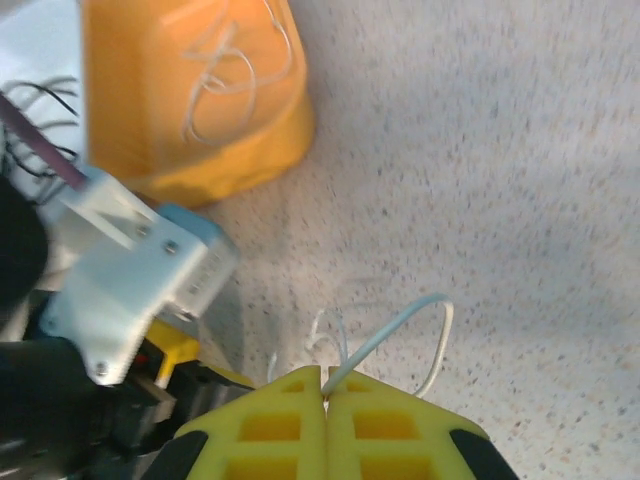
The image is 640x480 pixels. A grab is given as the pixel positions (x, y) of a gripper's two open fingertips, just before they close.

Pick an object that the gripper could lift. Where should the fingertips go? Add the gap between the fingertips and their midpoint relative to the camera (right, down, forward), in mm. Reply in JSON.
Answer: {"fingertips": [[381, 317], [433, 333]], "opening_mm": 26, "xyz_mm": [42, 40, 193]}

